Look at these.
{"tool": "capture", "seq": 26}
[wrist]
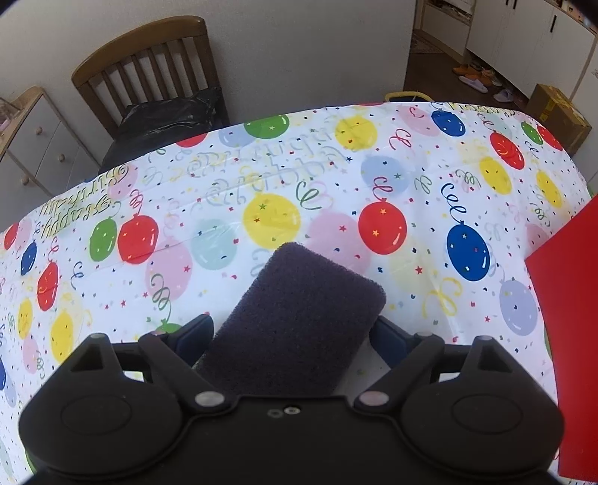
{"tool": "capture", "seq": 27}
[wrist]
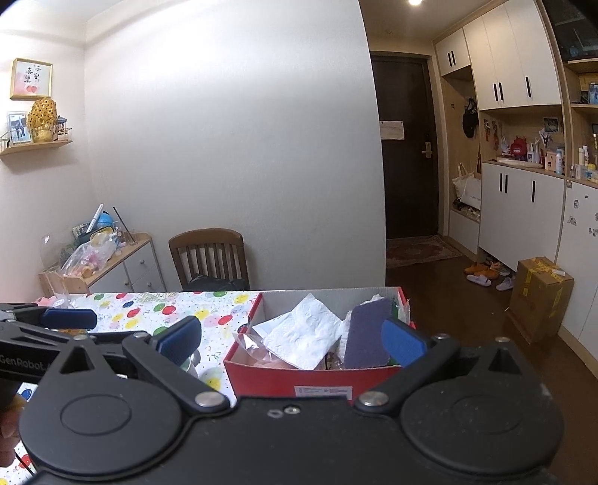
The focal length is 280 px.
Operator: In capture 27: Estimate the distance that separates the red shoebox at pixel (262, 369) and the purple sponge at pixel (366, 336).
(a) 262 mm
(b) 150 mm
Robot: b
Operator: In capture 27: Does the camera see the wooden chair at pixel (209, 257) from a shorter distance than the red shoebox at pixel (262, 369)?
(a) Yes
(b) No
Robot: b
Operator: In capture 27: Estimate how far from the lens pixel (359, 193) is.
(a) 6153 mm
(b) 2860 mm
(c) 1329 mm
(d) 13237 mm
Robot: c
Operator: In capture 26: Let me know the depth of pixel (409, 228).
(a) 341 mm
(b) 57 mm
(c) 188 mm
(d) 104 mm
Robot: c
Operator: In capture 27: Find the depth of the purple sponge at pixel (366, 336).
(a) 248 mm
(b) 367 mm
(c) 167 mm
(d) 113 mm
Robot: b
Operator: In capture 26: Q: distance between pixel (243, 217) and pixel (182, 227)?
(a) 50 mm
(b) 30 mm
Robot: a
